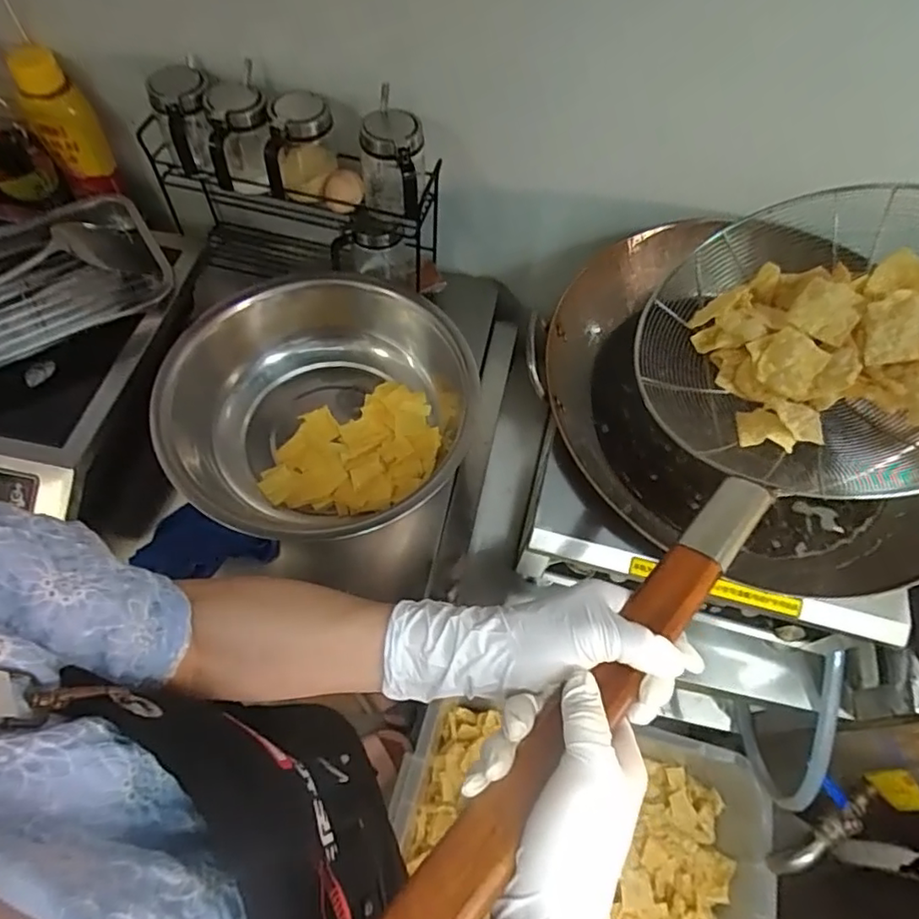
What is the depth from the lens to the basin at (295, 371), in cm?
72.7
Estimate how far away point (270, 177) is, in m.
0.75
